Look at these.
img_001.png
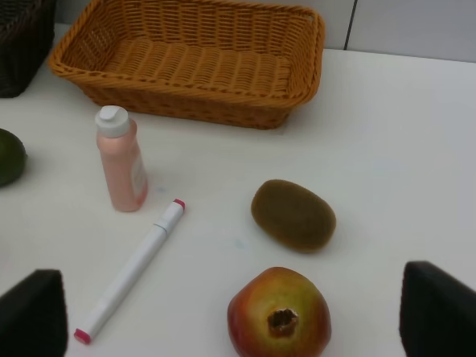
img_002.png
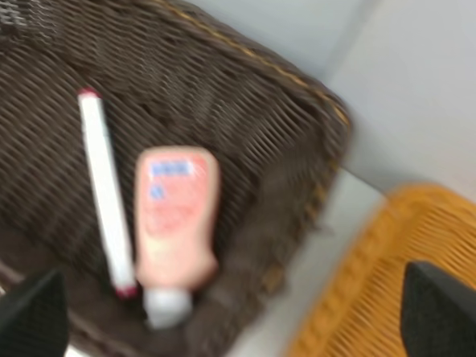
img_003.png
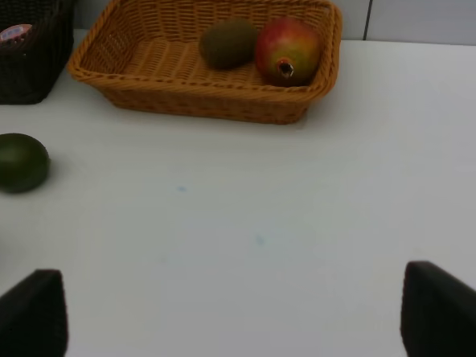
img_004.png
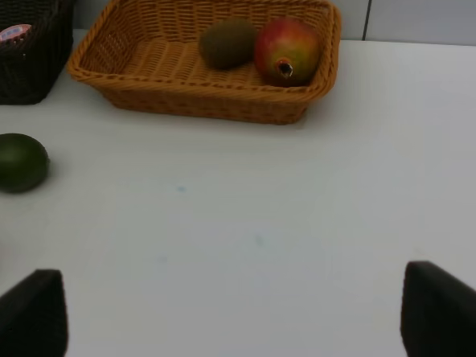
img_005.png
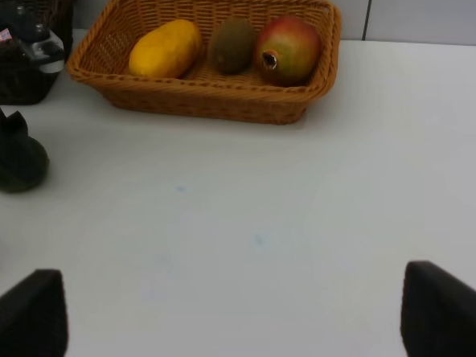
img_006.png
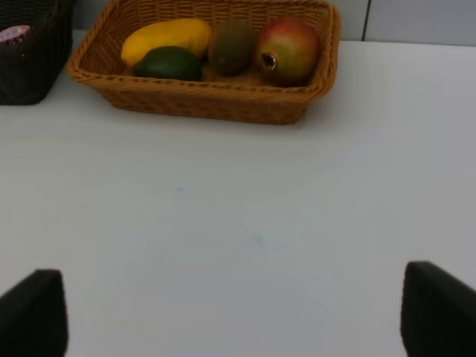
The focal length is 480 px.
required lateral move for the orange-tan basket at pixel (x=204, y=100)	Left
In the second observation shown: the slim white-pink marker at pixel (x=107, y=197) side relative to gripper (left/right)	Left
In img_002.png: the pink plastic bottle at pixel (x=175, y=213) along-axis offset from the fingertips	17.1cm
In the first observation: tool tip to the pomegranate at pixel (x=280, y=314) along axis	16.5cm
